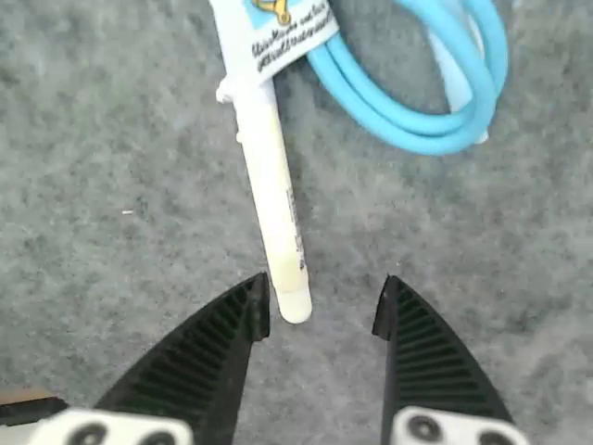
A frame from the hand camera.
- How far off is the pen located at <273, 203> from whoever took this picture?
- Depth: 12.9 cm.
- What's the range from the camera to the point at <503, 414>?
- I'd estimate 7.9 cm.
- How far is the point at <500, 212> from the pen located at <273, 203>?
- Estimated: 7.9 cm.
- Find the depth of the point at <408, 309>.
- Somewhere near 11.5 cm.
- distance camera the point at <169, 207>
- The point at <169, 207> sits about 13.8 cm away.
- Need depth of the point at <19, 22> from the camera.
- About 11.8 cm from the camera.
